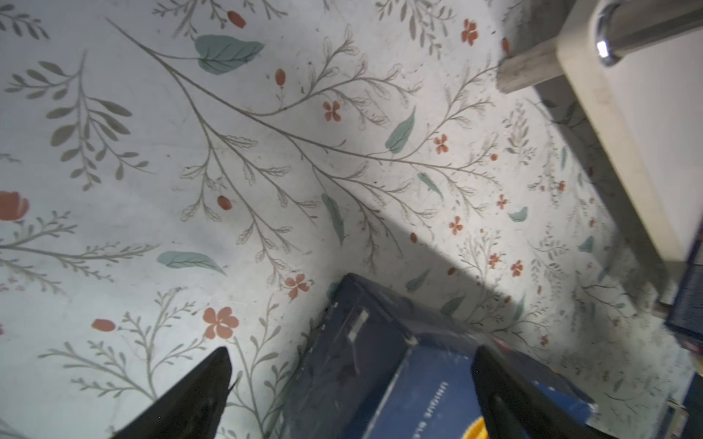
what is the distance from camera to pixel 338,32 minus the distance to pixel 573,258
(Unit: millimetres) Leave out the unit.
-130
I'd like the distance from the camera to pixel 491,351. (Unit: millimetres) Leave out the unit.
89
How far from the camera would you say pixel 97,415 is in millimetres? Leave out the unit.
123
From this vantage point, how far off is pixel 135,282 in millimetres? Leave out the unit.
122
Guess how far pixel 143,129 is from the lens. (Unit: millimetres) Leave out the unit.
116
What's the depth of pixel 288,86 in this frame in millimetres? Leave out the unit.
138
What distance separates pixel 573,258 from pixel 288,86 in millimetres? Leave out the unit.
334
